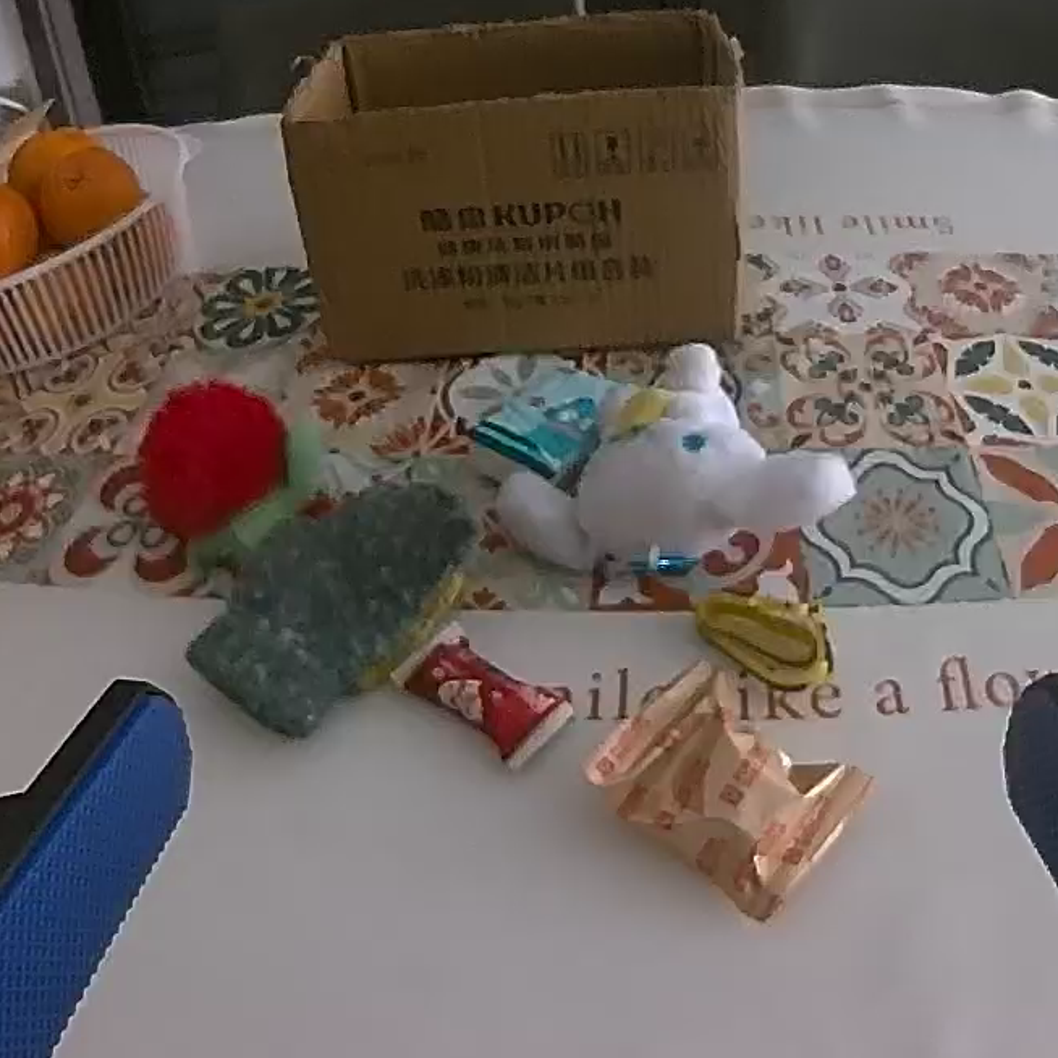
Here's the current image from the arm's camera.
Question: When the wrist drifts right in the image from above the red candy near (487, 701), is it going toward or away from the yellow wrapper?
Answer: toward

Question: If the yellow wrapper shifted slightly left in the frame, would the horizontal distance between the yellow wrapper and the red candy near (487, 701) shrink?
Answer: yes

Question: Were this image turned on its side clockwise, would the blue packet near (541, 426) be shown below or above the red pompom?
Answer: below

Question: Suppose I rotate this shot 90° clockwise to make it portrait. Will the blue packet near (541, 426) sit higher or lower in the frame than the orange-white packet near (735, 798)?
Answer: higher

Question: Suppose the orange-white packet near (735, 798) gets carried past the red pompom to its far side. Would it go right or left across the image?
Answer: left

